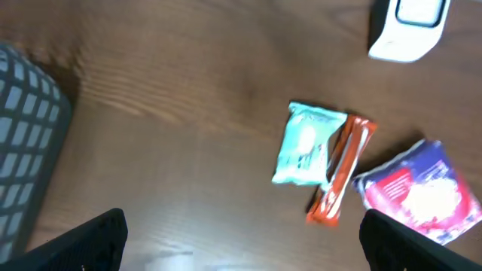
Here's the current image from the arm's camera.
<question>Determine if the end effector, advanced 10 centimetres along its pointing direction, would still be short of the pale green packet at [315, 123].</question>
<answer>Yes</answer>
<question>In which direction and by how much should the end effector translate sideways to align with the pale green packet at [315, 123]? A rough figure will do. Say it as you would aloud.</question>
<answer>Right: eleven centimetres</answer>
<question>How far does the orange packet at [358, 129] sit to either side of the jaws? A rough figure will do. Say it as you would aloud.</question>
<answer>Right: seventeen centimetres</answer>
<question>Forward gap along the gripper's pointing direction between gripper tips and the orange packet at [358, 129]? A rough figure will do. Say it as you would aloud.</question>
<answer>Twenty-six centimetres</answer>
